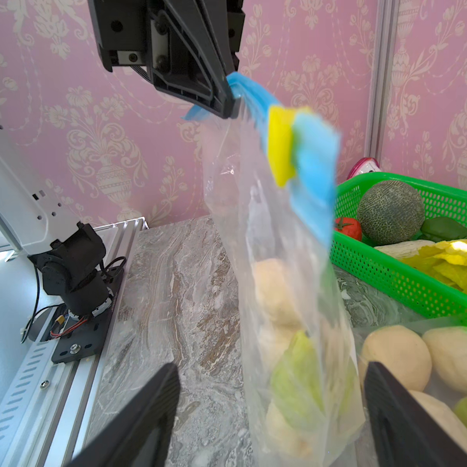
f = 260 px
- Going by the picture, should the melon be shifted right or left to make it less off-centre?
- left
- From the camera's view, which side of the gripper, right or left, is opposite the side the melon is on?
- left
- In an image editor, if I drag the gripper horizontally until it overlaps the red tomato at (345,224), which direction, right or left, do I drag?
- right
